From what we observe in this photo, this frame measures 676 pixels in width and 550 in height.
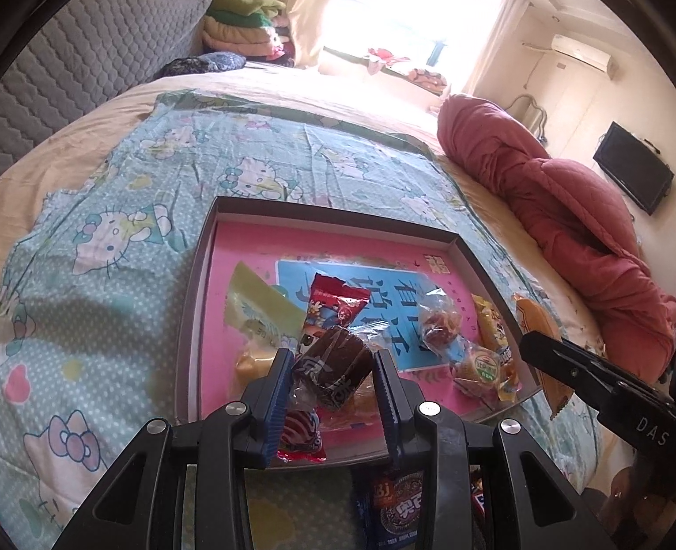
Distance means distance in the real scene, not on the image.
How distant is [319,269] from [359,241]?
0.071 metres

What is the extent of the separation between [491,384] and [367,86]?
2.904 m

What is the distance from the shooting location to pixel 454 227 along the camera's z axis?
0.430 meters

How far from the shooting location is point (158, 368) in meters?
0.140

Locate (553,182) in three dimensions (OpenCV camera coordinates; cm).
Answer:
(57.7, -25.5, 53.2)

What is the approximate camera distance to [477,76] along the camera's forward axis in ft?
6.900

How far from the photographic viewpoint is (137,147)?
291 millimetres

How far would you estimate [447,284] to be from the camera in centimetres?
30.2

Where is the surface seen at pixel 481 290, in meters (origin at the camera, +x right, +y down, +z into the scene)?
(0.172, 0.017, 0.295)

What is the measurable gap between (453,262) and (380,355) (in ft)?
0.884

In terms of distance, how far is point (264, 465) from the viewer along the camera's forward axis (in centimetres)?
6.2

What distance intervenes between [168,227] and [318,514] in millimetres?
263

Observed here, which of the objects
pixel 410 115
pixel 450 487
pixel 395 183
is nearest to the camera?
pixel 450 487

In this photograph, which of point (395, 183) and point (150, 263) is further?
point (395, 183)

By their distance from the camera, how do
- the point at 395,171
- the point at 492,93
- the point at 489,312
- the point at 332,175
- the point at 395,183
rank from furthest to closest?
1. the point at 492,93
2. the point at 395,171
3. the point at 395,183
4. the point at 332,175
5. the point at 489,312

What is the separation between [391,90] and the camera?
2.341 m

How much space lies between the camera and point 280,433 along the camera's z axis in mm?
79

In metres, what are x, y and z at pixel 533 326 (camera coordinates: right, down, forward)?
(0.111, 0.028, 0.124)

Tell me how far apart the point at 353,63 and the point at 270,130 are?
97.45 inches

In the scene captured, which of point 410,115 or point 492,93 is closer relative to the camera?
point 410,115

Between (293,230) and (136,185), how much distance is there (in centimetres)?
20.4

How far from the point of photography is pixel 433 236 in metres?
0.333

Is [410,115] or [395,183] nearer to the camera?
[395,183]
